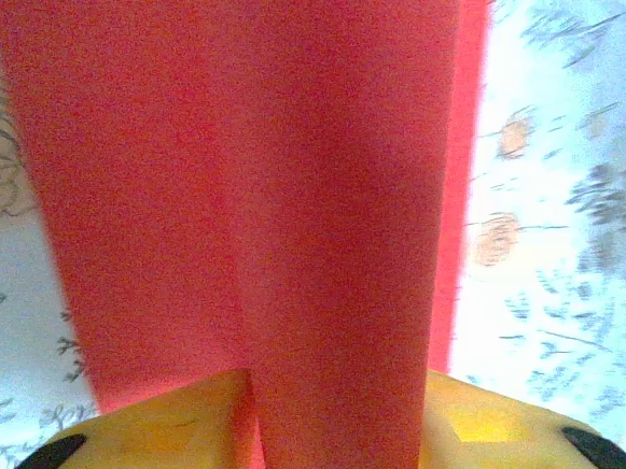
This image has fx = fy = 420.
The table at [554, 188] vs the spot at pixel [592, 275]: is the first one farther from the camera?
Nope

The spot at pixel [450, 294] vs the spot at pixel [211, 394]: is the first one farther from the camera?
Yep

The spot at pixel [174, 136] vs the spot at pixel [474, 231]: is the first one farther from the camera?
Nope

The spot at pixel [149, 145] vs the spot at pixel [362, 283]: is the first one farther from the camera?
Yep

